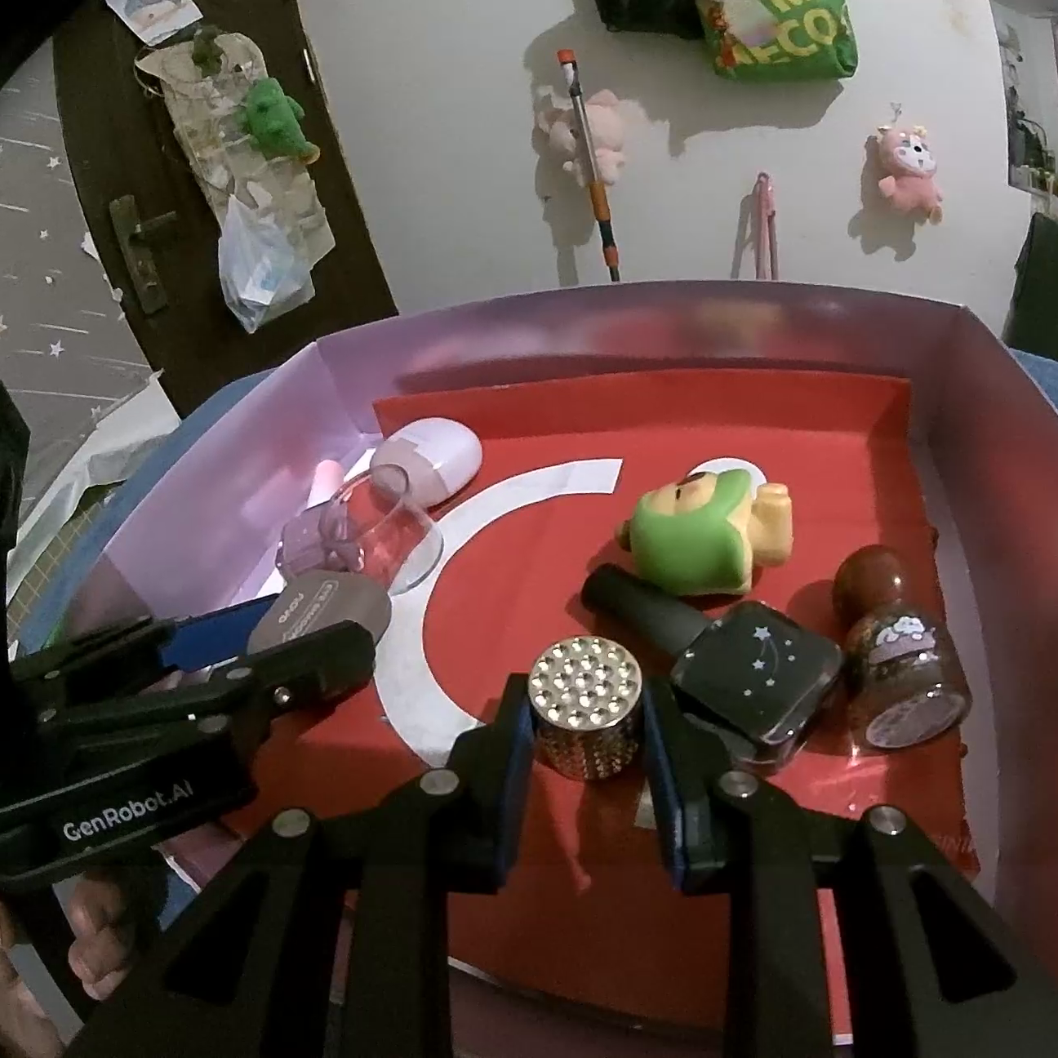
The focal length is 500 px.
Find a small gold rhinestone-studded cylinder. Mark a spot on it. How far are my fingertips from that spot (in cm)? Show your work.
Where the fingertips would meet: at (590, 701), depth ≈ 12.9 cm
Small gold rhinestone-studded cylinder: at (585, 704), depth ≈ 10.9 cm
Ahead = object depth − fingertip depth = 10.9 − 12.9 = -2.0 cm
Right of the fingertips ≈ -0.1 cm
Down from the fingertips ≈ -0.5 cm
Straight-line distance = √(ahead² + right² + down²) = √((-2.0)² + (-0.1)² + (-0.5)²) = 2.1 cm
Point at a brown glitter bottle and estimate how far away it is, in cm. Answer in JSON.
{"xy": [904, 675], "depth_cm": 9.1}
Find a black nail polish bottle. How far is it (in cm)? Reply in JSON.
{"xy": [749, 683], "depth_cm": 10.8}
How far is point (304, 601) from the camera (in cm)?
16.2
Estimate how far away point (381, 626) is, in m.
0.163
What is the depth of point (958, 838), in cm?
8.3
